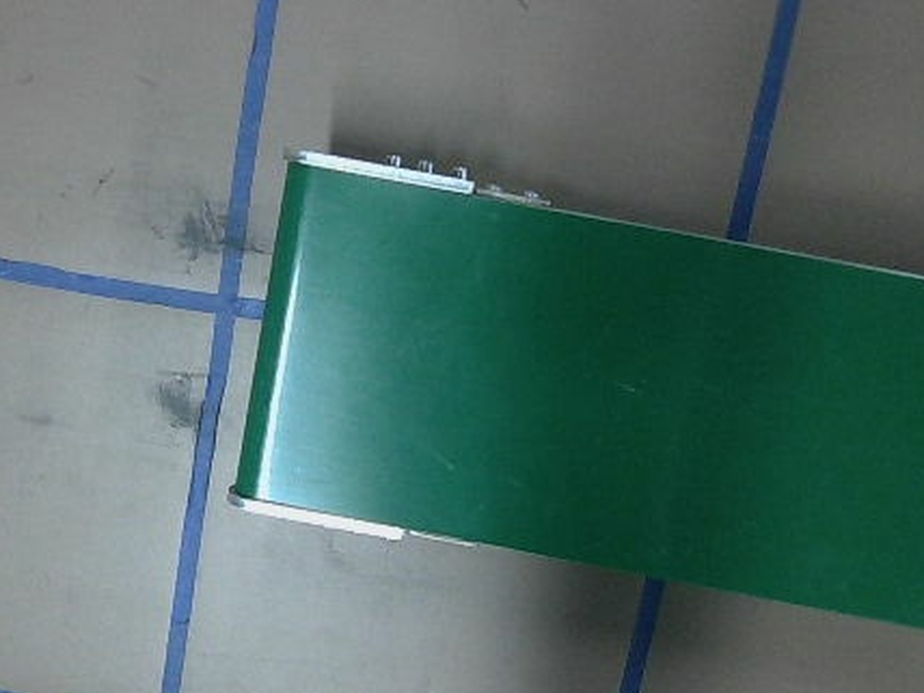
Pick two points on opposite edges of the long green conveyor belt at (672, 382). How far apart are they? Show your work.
Physical size ≈ 14.4 cm
Edges: (639, 570), (699, 238)
Apparent size = √((699 − 639)² + (570 − 238)²) = 337 px
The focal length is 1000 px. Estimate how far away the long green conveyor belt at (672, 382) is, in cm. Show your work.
Depth = focal length × physical size / apparent size = 1000 × 14.4 / 337 = 42.7 cm
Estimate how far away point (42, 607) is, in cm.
53.6
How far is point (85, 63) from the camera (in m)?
0.488
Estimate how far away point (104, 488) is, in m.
0.523
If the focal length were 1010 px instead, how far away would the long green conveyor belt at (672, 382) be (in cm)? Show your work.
Depth = focal length × physical size / apparent size = 1010 × 14.4 / 337 = 43.2 cm
